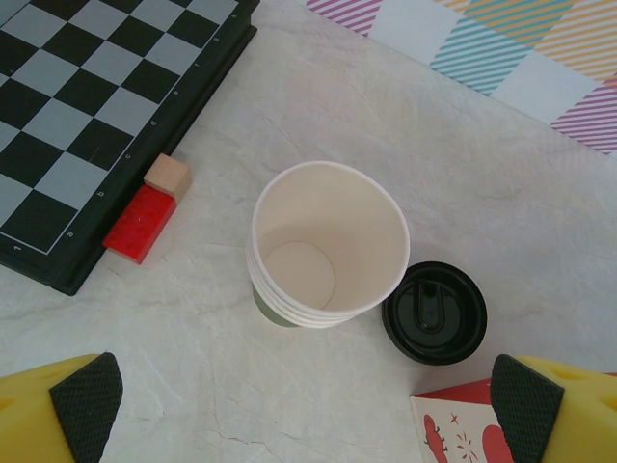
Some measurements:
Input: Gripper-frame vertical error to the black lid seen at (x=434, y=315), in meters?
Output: 0.15 meters down
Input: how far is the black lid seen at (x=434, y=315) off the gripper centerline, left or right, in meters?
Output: 0.12 meters to the right
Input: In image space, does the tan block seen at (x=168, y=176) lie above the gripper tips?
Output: yes
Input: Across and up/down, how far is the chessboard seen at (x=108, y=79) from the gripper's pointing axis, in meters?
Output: 0.18 meters to the left, 0.05 meters up
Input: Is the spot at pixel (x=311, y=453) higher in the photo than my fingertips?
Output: no
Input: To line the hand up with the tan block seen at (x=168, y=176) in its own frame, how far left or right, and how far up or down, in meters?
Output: 0.12 meters to the left, 0.03 meters down
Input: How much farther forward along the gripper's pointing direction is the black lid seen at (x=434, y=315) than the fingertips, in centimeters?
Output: 21 centimeters
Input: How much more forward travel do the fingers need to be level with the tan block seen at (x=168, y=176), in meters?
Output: 0.25 meters
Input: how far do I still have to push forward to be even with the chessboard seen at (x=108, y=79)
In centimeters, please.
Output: 30 centimeters
